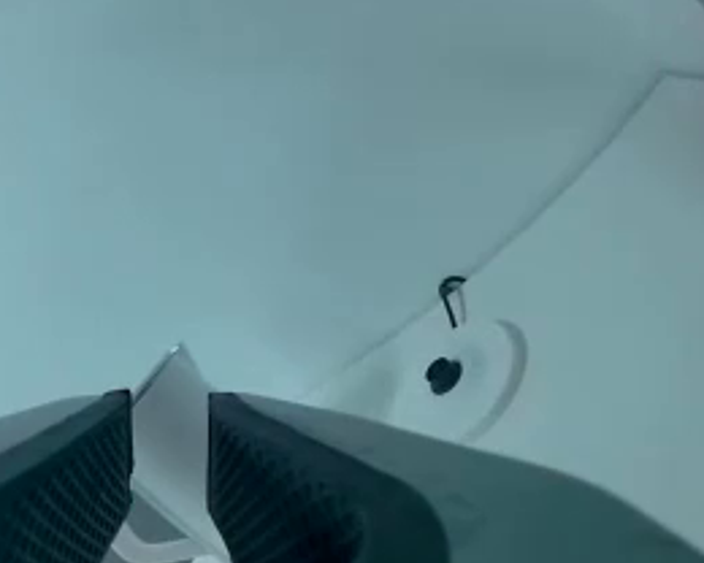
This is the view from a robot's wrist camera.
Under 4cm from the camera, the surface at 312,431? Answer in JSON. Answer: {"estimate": false}
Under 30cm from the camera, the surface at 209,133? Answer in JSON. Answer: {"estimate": false}
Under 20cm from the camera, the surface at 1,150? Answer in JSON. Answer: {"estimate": false}
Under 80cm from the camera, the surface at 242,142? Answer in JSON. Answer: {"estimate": true}
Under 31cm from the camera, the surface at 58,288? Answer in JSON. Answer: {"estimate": false}
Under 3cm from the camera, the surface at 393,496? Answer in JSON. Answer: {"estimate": false}
